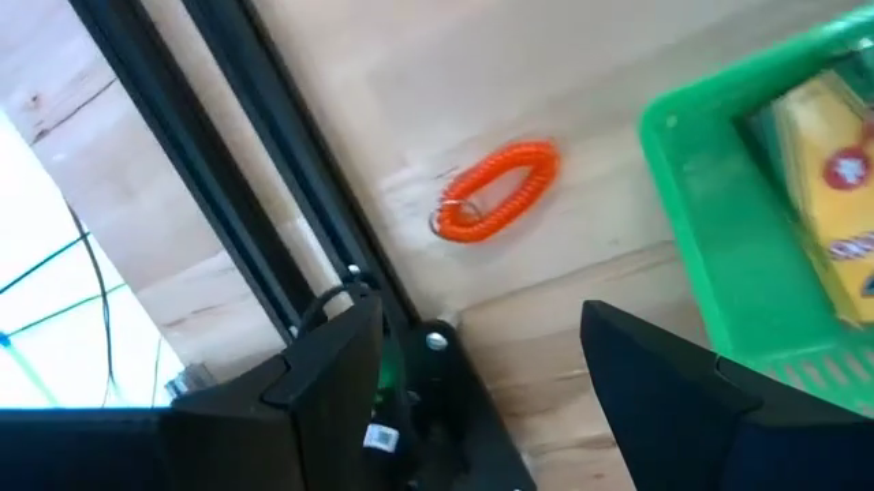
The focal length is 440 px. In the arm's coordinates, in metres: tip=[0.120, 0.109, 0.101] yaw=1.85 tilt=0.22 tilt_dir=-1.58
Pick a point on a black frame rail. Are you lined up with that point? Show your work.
Black frame rail: pixel (216, 188)
Spot straight below the gripper: (510, 225)
Gap right in the image ≈ -0.149 m
Gap up in the image ≈ 0.017 m
Image right, in the arm's axes = (cos(yaw), sin(yaw)) = (cos(1.85), sin(1.85)) = (-0.276, 0.961)
Image up, in the arm's axes = (-sin(yaw), cos(yaw)) = (-0.961, -0.276)
Move = gap right * image right + gap up * image up = -0.149 * (-0.276, 0.961) + 0.017 * (-0.961, -0.276) = (0.025, -0.148) m
New position = tip + move = (0.120, 0.109) + (0.025, -0.148) = (0.145, -0.039) m
Length of the move = sqrt(0.025^2 + (-0.148)^2) = 0.150 m
Lined up (within 0.02 m)? 0.150 >= 0.02, so no
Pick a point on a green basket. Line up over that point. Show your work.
Green basket: pixel (774, 328)
Spot straight below the gripper: (510, 225)
Gap right in the image ≈ 0.119 m
Gap up in the image ≈ -0.040 m
Image right, in the arm's axes = (cos(yaw), sin(yaw)) = (cos(1.85), sin(1.85)) = (-0.276, 0.961)
Image up, in the arm's axes = (-sin(yaw), cos(yaw)) = (-0.961, -0.276)
Move = gap right * image right + gap up * image up = 0.119 * (-0.276, 0.961) + (-0.040) * (-0.961, -0.276) = (0.006, 0.125) m
New position = tip + move = (0.120, 0.109) + (0.006, 0.125) = (0.126, 0.234) m
Length of the move = sqrt(0.006^2 + 0.125^2) = 0.125 m
Already lined up (within 0.02 m)? 0.125 >= 0.02, so no
